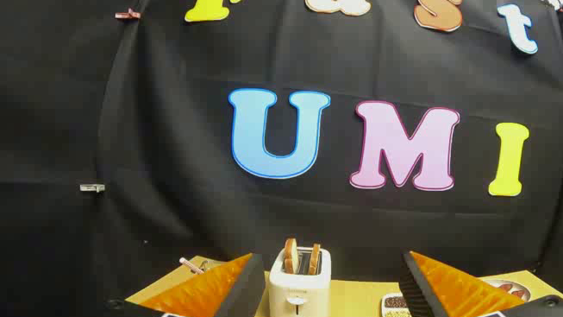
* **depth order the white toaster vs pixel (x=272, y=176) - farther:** Pixel (x=272, y=176)
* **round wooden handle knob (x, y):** Round wooden handle knob not visible
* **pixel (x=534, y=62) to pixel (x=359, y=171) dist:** 0.940m
